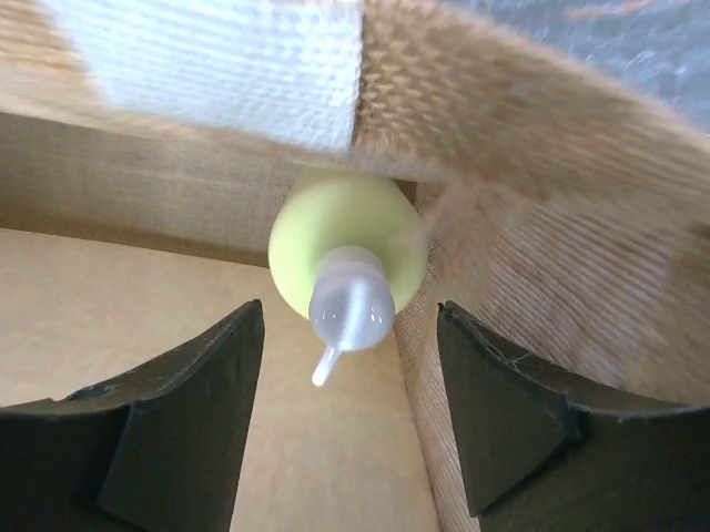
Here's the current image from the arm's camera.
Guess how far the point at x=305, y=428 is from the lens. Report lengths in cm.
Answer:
around 18.3 cm
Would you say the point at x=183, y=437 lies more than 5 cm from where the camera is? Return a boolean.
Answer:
true
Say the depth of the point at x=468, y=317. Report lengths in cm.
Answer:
around 12.6 cm
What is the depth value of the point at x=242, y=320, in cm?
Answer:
around 12.5 cm
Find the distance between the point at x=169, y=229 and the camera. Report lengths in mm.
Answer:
around 307 mm
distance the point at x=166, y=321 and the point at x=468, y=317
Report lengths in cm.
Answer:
around 18.2 cm
